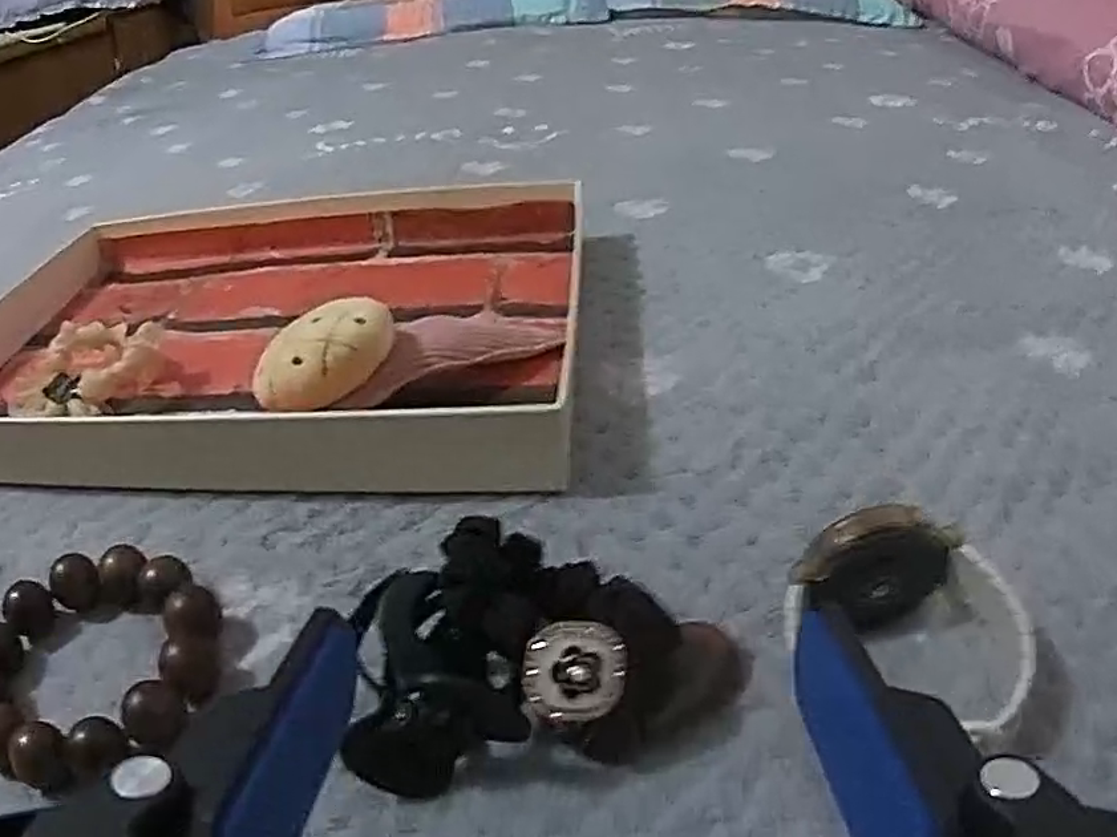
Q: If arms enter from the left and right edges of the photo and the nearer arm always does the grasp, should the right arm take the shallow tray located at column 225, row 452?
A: no
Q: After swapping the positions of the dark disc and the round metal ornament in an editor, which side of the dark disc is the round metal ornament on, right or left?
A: right
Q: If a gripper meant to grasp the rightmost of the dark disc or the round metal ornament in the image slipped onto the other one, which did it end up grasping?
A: the round metal ornament
